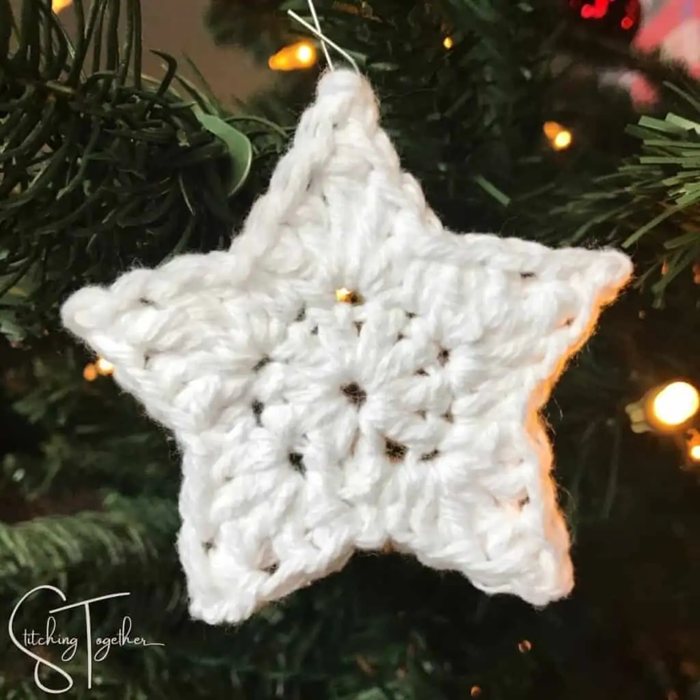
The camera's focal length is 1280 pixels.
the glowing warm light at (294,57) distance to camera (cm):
29.7
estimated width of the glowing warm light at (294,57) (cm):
0.6
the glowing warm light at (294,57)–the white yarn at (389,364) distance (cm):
9.6
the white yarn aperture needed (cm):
8.8
